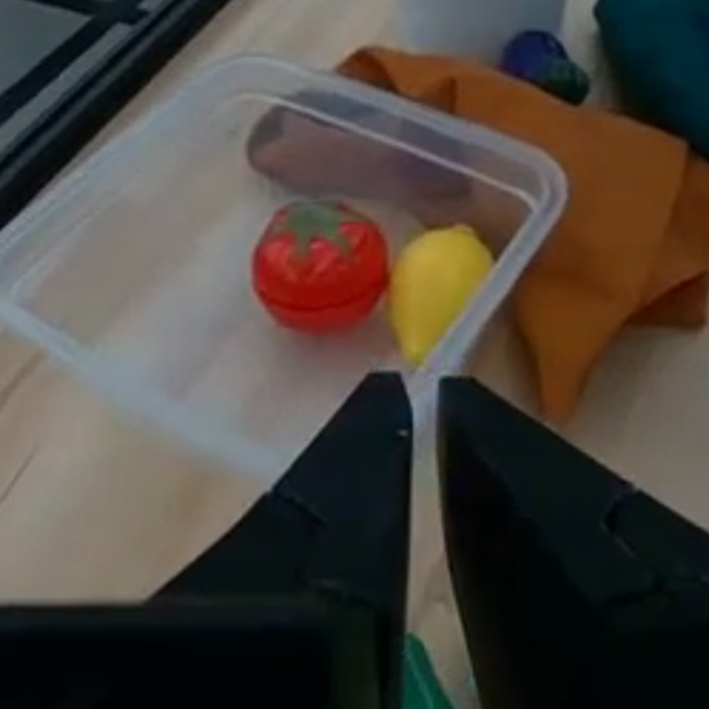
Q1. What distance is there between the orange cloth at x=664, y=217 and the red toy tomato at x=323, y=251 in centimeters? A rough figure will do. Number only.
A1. 13

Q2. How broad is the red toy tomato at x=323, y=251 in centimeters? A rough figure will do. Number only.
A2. 5

